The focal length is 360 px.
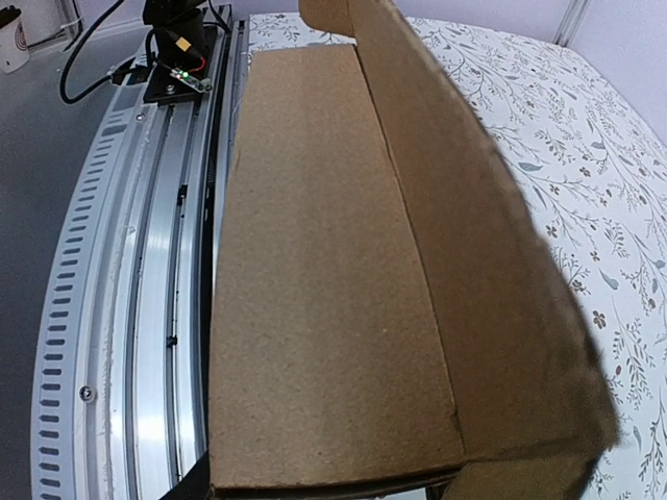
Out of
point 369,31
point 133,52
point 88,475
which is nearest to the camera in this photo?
point 369,31

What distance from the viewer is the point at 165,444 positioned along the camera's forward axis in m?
0.175

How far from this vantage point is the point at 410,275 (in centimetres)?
8.2

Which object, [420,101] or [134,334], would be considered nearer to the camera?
[420,101]

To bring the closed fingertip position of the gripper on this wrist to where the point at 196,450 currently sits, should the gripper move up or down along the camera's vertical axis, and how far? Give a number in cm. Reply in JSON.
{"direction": "down", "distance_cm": 6.7}

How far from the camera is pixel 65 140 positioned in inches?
11.92

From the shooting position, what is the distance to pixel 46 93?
1.167 feet

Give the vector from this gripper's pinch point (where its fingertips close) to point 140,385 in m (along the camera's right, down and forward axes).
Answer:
(-0.125, 0.035, 0.098)

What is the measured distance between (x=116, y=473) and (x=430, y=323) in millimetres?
213

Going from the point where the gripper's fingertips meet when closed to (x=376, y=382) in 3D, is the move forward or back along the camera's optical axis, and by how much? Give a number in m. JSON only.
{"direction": "back", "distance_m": 0.026}

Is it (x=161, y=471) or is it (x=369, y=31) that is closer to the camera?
(x=369, y=31)

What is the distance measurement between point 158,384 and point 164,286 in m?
0.070

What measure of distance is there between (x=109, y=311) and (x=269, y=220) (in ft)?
0.640

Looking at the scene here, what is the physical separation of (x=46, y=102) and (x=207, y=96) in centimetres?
25.4

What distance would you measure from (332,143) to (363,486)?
94mm

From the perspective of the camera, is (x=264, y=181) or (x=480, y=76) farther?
(x=480, y=76)

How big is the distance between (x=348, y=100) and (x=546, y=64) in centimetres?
61.2

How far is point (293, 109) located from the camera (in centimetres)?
12.0

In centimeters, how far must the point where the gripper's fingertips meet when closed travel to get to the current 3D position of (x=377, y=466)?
3.9

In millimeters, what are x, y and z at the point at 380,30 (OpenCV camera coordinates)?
(16, -76, 108)

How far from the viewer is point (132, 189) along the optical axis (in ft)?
0.893

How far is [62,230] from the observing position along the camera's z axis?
0.799ft

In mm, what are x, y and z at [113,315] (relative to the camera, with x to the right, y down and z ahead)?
(-155, 47, 213)

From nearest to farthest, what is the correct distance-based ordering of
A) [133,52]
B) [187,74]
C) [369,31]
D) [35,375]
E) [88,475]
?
[369,31] → [88,475] → [35,375] → [187,74] → [133,52]

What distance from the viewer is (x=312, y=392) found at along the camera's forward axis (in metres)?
0.065

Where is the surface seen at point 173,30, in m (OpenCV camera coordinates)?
(-0.183, -0.246, 0.322)

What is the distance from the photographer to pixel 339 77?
13.5 cm
